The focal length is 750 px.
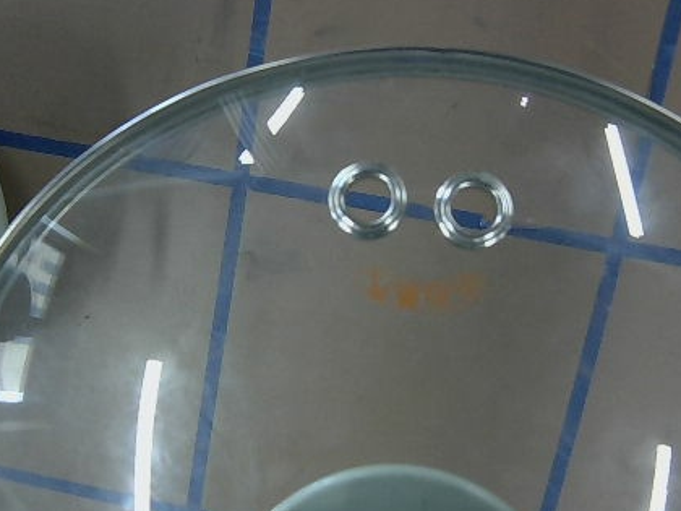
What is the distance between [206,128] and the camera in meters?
0.209

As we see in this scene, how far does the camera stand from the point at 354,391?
0.461 metres

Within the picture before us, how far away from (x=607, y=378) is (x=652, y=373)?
26mm

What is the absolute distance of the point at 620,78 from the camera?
44.8 centimetres

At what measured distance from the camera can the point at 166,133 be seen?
20.5 centimetres

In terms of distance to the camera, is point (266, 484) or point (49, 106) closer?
point (266, 484)

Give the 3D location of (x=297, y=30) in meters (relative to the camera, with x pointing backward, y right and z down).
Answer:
(-0.461, -0.026, -0.136)

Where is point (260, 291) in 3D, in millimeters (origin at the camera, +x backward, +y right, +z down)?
(-443, -48, 21)

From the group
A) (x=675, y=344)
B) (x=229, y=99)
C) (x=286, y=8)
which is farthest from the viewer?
(x=286, y=8)

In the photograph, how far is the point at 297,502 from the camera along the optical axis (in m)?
0.161

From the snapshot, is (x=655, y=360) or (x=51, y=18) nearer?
(x=655, y=360)

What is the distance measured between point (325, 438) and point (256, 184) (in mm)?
165

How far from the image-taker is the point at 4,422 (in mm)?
215

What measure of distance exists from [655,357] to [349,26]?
266 mm

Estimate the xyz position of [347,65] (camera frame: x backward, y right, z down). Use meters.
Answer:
(-0.196, 0.002, -0.049)

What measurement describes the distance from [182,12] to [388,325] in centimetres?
22.9

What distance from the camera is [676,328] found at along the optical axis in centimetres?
42.5

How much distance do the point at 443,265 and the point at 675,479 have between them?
179 mm

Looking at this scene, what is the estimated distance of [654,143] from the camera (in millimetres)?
197

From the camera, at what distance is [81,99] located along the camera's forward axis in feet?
1.579

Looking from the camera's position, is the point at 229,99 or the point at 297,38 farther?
the point at 297,38

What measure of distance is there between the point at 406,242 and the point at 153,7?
0.213 m

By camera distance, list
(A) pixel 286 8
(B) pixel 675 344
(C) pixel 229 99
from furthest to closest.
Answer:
(A) pixel 286 8
(B) pixel 675 344
(C) pixel 229 99
